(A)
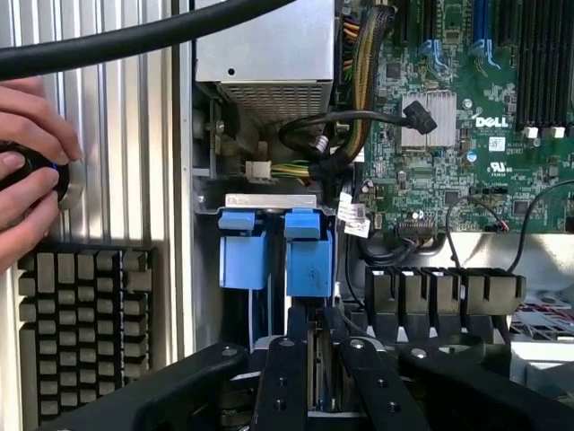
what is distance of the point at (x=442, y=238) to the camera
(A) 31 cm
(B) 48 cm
(A) 31 cm
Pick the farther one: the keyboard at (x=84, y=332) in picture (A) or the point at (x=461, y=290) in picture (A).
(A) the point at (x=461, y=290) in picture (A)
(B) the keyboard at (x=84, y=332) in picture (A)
(B) the keyboard at (x=84, y=332) in picture (A)
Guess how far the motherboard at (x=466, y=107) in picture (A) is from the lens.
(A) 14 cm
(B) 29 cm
(B) 29 cm
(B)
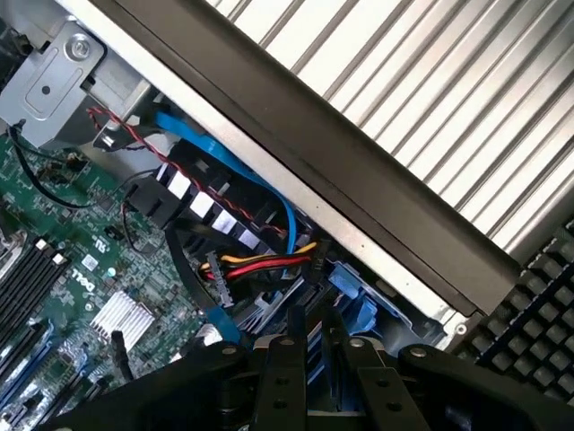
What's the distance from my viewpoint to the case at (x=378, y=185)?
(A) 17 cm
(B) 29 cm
(A) 17 cm
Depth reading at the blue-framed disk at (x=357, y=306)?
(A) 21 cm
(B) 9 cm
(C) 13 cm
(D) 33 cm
(A) 21 cm
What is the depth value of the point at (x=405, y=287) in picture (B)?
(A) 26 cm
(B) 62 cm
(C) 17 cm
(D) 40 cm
(C) 17 cm
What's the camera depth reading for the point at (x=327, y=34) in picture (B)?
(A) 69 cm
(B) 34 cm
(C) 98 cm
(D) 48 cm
(B) 34 cm
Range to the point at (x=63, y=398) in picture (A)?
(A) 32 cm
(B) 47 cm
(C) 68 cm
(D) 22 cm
(A) 32 cm
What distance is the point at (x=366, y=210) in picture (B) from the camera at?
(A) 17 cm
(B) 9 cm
(A) 17 cm
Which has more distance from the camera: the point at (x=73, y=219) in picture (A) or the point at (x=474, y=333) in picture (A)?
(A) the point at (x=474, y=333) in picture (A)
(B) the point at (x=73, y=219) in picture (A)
(B) the point at (x=73, y=219) in picture (A)
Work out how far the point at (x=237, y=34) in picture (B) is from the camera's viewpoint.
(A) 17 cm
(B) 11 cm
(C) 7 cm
(A) 17 cm
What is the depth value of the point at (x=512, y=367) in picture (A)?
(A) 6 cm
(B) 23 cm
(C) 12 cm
(B) 23 cm
